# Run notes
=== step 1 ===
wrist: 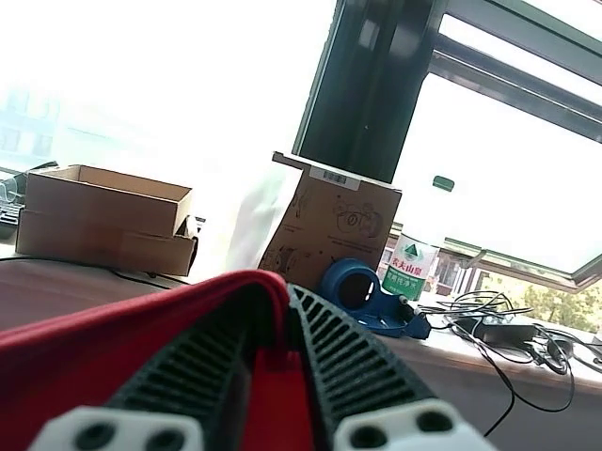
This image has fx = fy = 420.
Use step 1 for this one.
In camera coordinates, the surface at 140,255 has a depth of 740 mm.
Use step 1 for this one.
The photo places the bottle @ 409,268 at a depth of 904 mm.
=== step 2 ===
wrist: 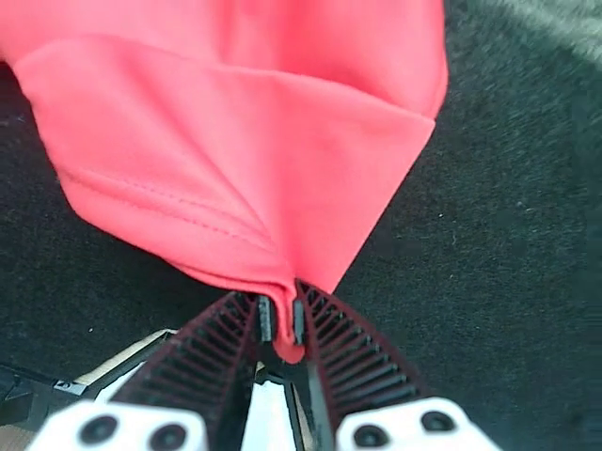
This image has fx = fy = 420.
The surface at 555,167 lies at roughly 193 mm from the camera.
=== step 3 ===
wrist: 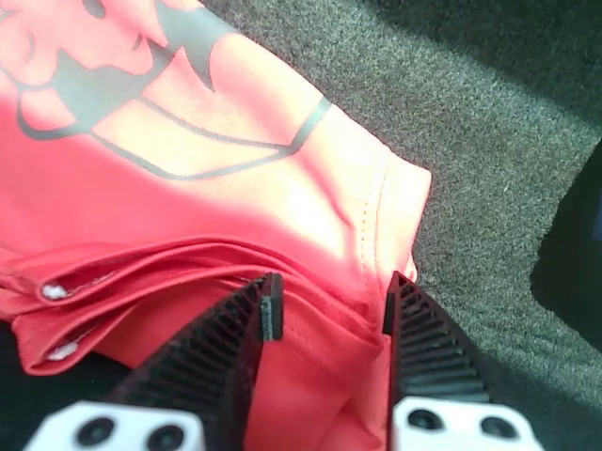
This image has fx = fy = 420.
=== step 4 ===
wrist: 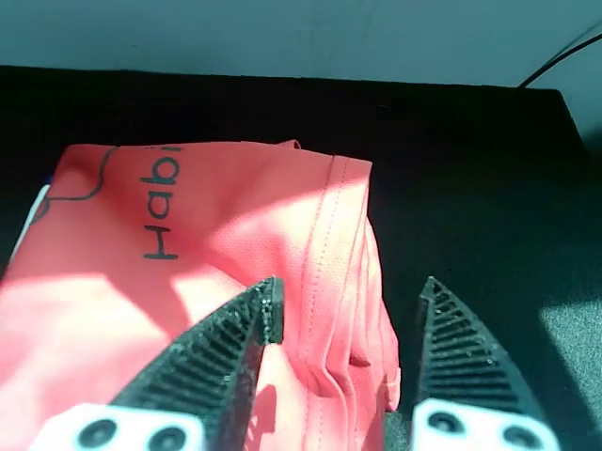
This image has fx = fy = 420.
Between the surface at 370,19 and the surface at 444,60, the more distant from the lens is the surface at 444,60.
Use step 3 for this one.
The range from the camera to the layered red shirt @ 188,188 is 150 mm.
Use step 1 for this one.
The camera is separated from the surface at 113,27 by 1026 mm.
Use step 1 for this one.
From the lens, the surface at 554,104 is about 1244 mm away.
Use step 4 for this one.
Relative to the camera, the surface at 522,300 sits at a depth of 321 mm.
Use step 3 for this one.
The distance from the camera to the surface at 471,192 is 173 mm.
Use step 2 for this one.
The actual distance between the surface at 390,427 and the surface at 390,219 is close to 134 mm.
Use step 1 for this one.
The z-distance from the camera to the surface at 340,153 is 1056 mm.
